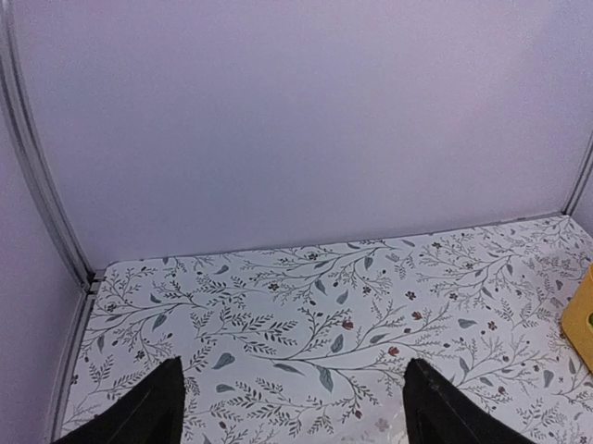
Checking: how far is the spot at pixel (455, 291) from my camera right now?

458 mm

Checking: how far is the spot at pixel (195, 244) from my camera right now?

520 mm

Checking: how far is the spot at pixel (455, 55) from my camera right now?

402 mm

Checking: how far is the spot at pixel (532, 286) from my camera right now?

454 mm

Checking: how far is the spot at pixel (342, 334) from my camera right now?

405 mm

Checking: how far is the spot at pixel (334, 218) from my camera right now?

541 mm

